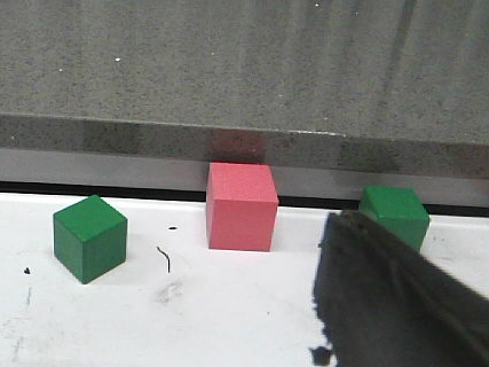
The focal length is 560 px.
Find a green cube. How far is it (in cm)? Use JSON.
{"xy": [91, 229], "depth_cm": 48.7}
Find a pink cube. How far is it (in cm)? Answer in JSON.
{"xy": [241, 189], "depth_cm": 53.3}
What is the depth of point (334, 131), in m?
0.57
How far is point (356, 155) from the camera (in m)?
0.58
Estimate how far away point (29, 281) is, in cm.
49.7
